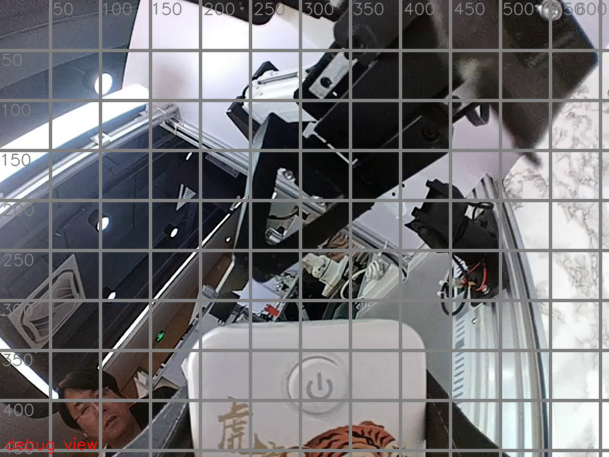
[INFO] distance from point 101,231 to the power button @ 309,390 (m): 3.81
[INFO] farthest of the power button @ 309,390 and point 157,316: point 157,316
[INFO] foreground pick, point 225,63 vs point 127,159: point 225,63
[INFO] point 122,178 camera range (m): 3.22
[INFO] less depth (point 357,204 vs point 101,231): point 357,204
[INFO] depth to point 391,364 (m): 0.07
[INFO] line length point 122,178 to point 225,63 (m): 3.10
